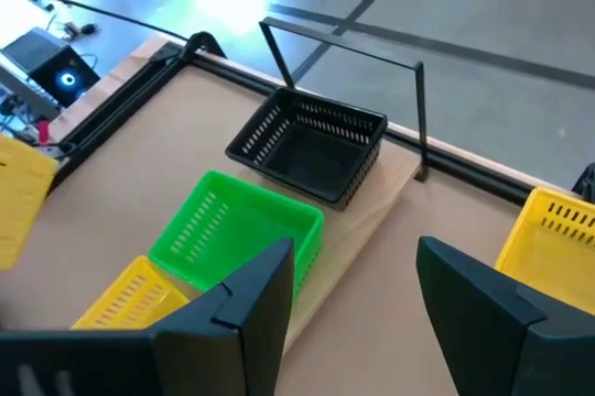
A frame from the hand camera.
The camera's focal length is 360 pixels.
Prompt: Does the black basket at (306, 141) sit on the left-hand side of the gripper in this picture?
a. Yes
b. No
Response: a

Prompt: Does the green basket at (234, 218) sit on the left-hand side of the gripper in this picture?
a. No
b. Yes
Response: b

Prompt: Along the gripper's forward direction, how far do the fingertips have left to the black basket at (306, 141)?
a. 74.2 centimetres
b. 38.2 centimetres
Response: b

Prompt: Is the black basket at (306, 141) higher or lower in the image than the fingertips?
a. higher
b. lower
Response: a

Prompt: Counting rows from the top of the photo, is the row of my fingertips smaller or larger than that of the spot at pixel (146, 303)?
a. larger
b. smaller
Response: b

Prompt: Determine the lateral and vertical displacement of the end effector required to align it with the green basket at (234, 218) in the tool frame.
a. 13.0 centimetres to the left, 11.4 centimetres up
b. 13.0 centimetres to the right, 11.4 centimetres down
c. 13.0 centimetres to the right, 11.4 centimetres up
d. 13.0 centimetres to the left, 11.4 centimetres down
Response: d

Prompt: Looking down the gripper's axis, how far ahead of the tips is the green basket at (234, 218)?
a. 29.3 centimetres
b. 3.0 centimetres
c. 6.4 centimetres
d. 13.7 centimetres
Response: a

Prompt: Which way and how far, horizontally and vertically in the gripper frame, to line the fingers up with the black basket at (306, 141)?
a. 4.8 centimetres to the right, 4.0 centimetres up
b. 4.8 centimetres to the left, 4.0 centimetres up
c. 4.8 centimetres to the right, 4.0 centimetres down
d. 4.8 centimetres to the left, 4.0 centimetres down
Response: d

